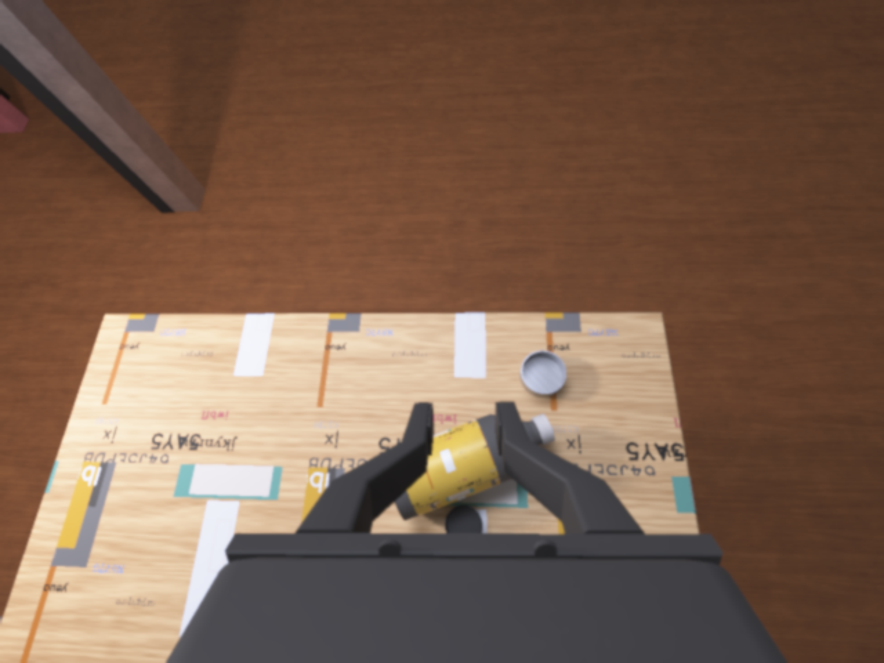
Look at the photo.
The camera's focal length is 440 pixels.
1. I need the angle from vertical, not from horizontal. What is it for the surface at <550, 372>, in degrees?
89
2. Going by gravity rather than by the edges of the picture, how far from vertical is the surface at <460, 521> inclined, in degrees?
90
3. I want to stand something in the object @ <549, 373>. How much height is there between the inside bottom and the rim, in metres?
0.018
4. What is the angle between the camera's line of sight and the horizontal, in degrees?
68
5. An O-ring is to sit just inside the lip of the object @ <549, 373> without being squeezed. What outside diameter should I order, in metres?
0.048
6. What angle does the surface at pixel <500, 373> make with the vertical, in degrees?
90
